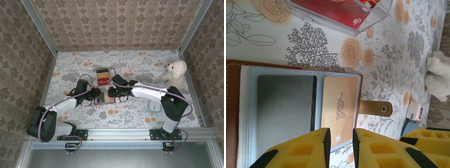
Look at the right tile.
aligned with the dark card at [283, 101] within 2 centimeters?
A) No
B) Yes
A
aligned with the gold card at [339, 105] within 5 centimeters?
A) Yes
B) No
A
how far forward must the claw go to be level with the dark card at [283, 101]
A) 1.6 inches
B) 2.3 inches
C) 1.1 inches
C
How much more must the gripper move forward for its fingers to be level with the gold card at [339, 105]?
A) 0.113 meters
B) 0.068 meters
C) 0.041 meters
B
